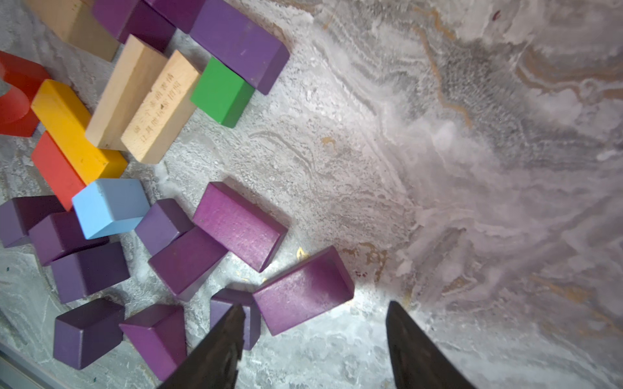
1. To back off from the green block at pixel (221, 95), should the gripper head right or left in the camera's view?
Right
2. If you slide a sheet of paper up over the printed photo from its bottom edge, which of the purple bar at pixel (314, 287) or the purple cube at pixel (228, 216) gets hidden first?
The purple bar
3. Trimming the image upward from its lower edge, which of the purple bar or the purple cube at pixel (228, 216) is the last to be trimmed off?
The purple cube
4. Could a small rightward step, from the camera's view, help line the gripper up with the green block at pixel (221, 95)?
No
